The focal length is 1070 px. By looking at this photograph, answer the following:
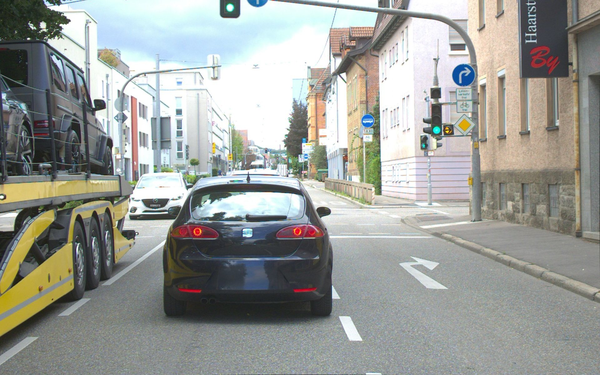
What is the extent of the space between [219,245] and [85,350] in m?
1.65

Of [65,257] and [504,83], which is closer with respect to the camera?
[65,257]

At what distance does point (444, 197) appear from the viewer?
140 feet

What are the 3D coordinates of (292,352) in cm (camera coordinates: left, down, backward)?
(5, 140, -897)

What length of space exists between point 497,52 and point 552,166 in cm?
623

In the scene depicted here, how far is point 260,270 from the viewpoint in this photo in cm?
1005

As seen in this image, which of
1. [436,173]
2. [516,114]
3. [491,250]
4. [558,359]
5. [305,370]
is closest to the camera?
[305,370]

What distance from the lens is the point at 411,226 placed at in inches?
1136

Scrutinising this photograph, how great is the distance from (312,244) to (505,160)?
58.4 feet

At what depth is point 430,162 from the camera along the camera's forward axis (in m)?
42.7

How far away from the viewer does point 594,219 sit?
19429 millimetres

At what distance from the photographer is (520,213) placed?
25.4m

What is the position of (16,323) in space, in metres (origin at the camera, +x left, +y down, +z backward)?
(2.45, 1.21, -9.29)

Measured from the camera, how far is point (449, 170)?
140 feet

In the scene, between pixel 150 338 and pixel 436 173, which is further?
pixel 436 173

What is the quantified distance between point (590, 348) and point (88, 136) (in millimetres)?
7852

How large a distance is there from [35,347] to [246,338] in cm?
187

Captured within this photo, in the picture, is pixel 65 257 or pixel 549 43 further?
pixel 549 43

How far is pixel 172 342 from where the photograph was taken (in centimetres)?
971

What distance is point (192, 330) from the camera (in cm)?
1009

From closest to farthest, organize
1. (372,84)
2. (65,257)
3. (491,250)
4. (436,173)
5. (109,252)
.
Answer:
(65,257)
(109,252)
(491,250)
(436,173)
(372,84)

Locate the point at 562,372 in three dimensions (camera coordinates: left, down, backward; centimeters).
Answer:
(-205, 145, -831)

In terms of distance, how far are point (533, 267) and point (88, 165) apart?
6.60m
